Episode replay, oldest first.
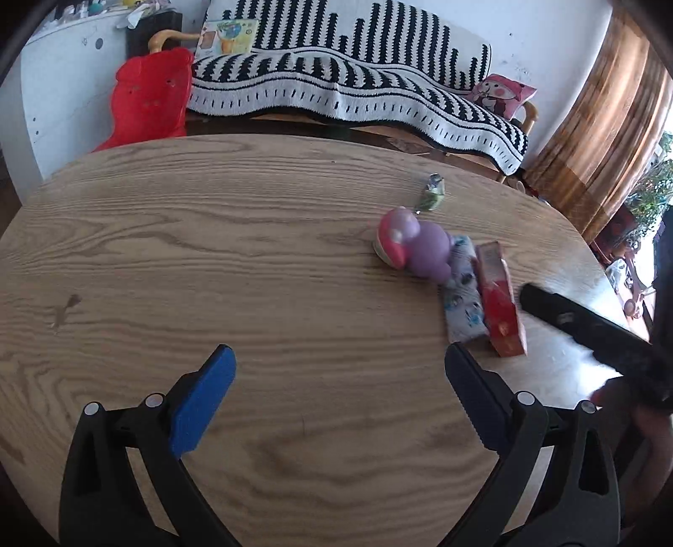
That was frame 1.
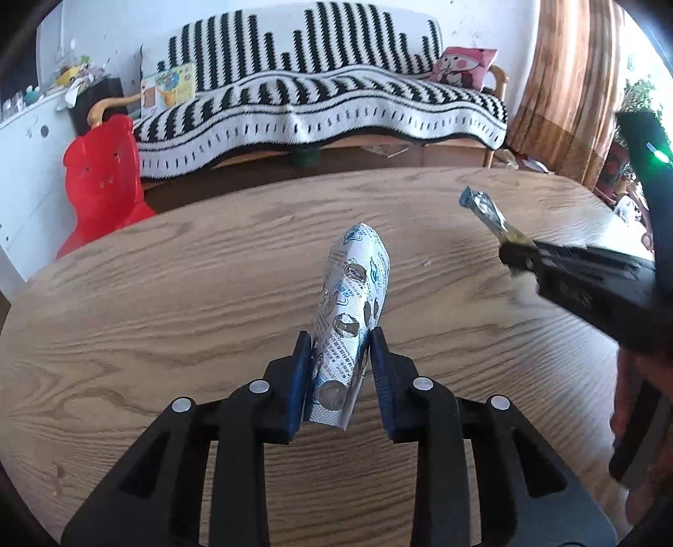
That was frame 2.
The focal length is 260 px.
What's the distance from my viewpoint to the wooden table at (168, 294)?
17.2cm.
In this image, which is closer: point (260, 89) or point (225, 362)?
Point (225, 362).
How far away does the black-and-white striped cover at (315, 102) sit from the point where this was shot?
65.4cm.
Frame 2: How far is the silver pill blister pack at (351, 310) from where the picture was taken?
11.0cm.
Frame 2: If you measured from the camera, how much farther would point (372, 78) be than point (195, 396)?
62.0cm.
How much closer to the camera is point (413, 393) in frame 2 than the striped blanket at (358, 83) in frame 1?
62.5cm.
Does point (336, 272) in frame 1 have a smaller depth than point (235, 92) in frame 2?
Yes.
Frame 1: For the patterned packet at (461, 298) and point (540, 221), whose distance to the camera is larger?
Point (540, 221).
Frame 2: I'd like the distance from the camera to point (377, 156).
135.5cm.
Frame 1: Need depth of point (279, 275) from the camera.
19.2cm.
